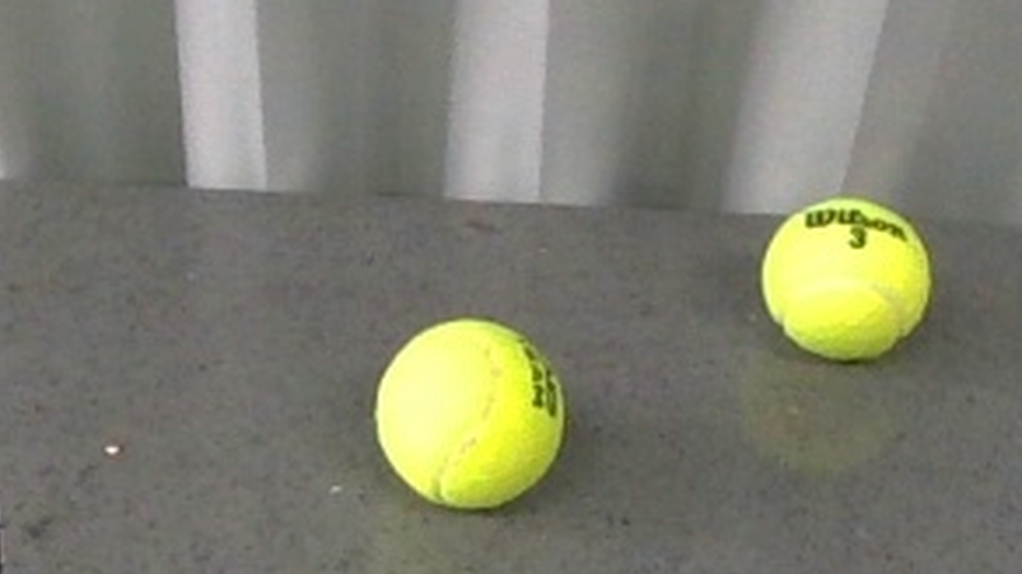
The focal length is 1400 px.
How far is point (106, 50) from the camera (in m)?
0.694
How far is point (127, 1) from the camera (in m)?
0.676
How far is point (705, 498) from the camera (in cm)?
51.9
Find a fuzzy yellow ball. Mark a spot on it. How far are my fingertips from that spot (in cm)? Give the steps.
Where the fingertips would meet: at (555, 553), depth ≈ 10.2 cm
Fuzzy yellow ball: at (470, 411), depth ≈ 47.2 cm
Forward = object depth - fingertip depth = 47.2 - 10.2 = 37.0 cm
Right of the fingertips ≈ 0.4 cm
Down from the fingertips ≈ 3.0 cm
Total distance = √(forward² + right² + down²) = √(37.0² + 0.4² + 3.0²) = 37.1 cm
